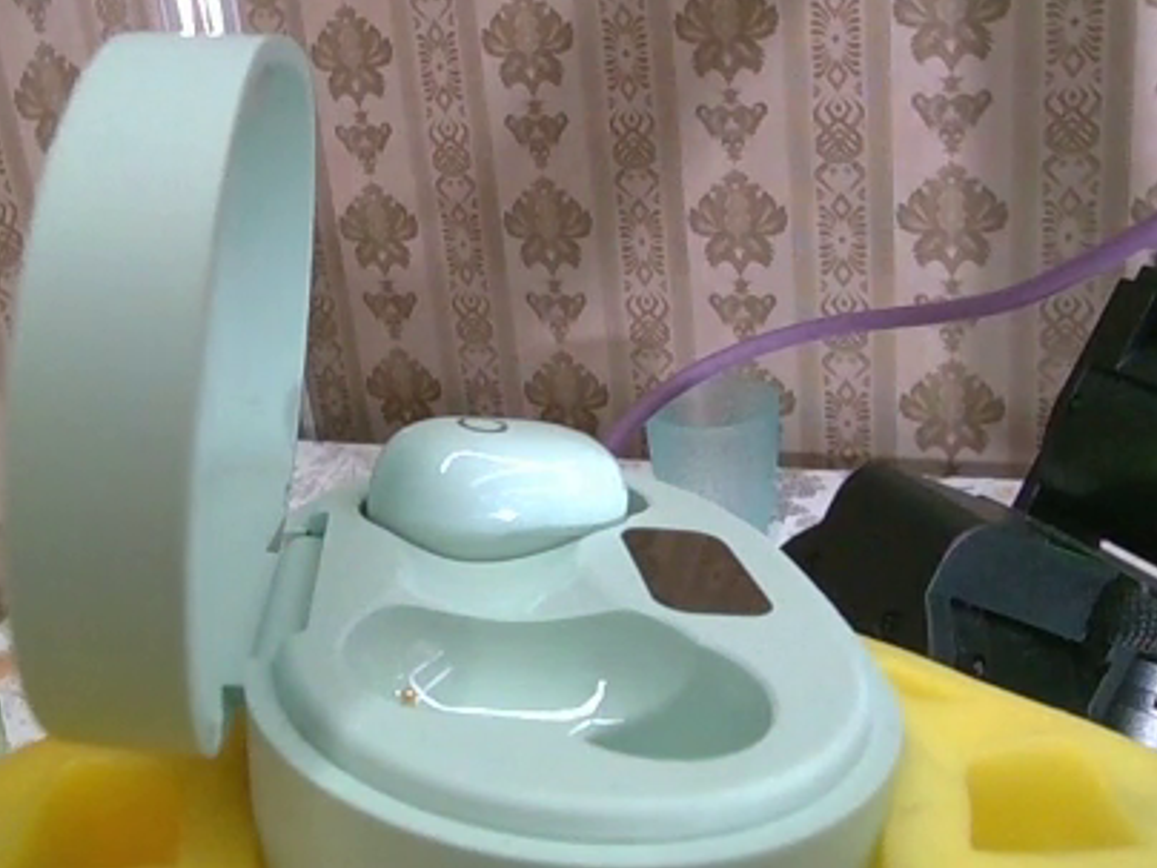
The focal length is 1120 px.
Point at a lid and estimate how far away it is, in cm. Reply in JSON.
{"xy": [158, 350], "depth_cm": 4.8}
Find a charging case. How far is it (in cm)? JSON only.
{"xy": [428, 766], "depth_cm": 5.4}
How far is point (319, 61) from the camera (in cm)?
84.7
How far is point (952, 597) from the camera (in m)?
0.222
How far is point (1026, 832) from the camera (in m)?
0.068
